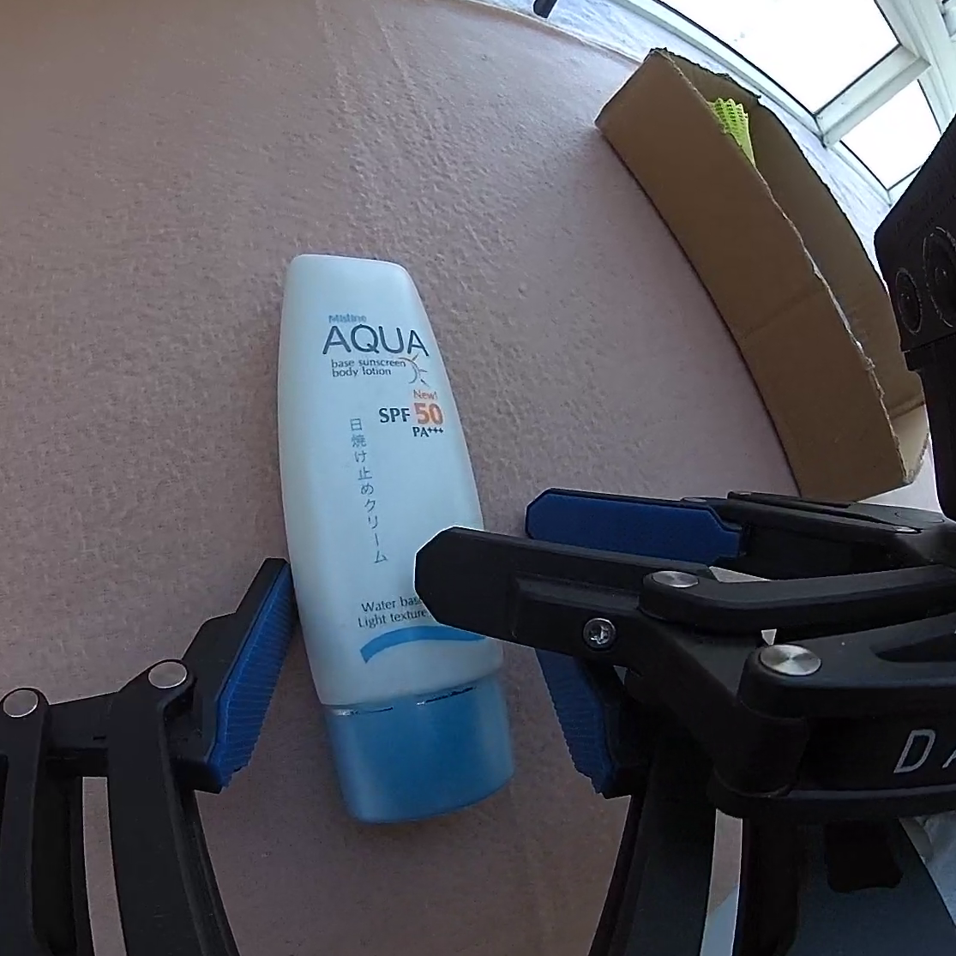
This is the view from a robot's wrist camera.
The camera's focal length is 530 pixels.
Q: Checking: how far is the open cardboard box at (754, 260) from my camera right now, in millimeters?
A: ~219 mm
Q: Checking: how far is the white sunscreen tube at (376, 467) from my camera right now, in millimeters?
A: ~122 mm
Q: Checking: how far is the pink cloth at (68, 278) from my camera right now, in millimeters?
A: ~131 mm
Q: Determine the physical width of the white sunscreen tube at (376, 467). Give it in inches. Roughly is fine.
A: ~2 in
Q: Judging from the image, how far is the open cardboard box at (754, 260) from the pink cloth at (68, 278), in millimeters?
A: ~296 mm
